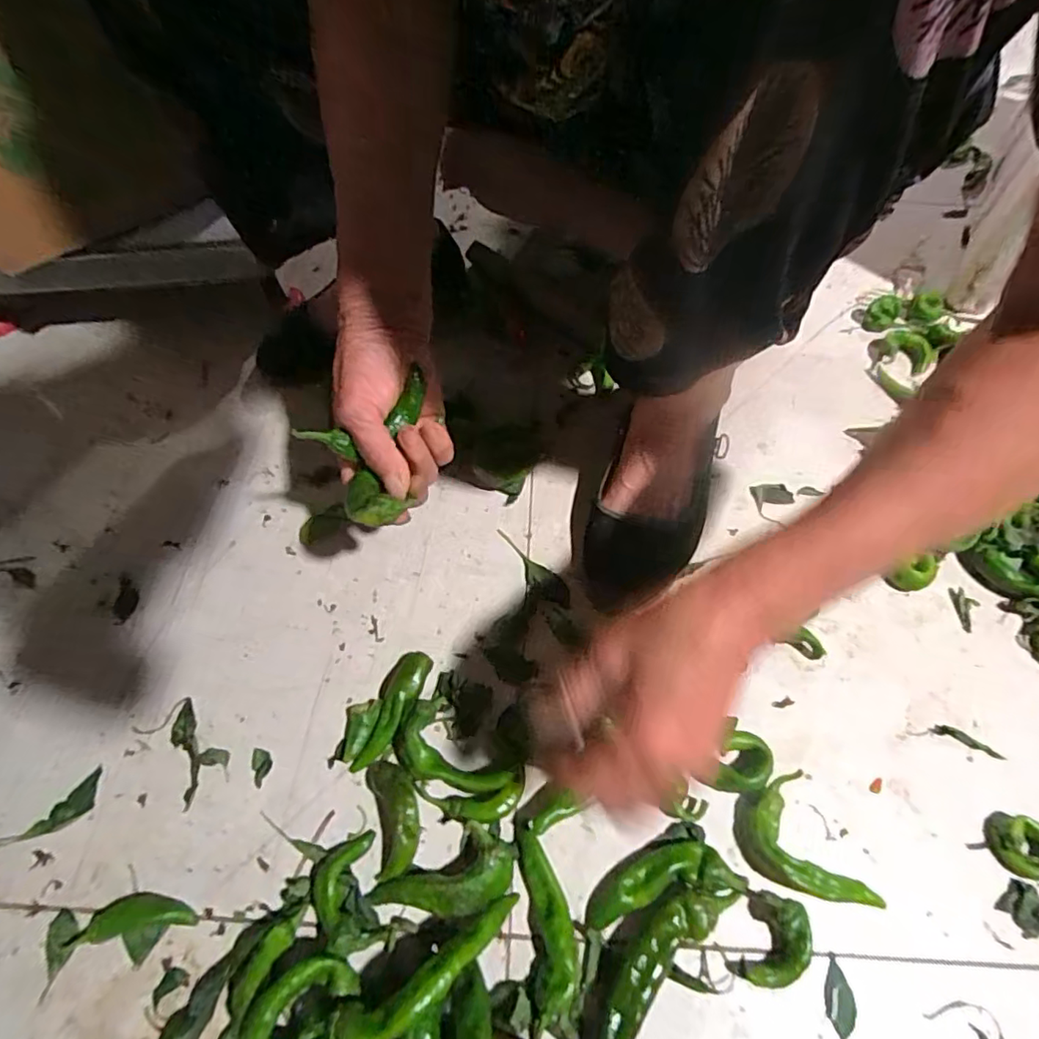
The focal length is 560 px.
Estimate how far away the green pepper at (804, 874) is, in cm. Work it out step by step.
Opposite edges: (780, 777), (881, 909)
Real size ≈ 10.4 cm
Size in the image = √((881 - 780)² + (909 - 777)²) = 166 px
Distance = focal length · real size / size in the image = 560 · 10.4 / 166 = 35.1 cm
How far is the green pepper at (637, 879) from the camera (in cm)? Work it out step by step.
Opposite edges: (584, 916), (704, 844)
Real size ≈ 8.7 cm
Size in the image = √((704 - 584)² + (916 - 844)²) = 140 px
Distance = focal length · real size / size in the image = 560 · 8.7 / 140 = 34.8 cm
